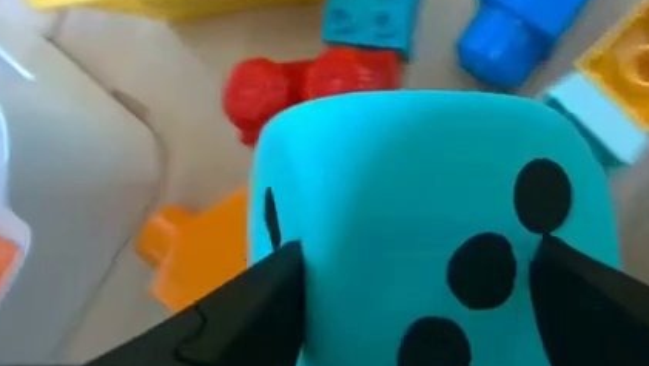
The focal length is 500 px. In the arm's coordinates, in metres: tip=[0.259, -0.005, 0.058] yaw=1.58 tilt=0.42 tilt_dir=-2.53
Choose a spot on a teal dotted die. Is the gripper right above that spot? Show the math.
Teal dotted die: at (424, 246)
Spot straight below the gripper: (420, 260)
Error right in the picture ≈ 0.003 m
Error up in the picture ≈ 0.006 m
Picture right, in the arm's axes = (cos(yaw), sin(yaw)) = (cos(1.58), sin(1.58)) = (-0.009, 1.000)
Picture up, in the arm's axes = (-sin(yaw), cos(yaw)) = (-1.000, -0.009)
Move = error right * picture right + error up * picture up = 0.003 * (-0.009, 1.000) + 0.006 * (-1.000, -0.009) = (-0.006, 0.003) m
New position = tip + move = (0.259, -0.005) + (-0.006, 0.003) = (0.253, -0.002) m
Length of the move = sqrt((-0.006)^2 + 0.003^2) = 0.007 m
Lined up (within 0.02 m)? 0.007 < 0.02, so yes
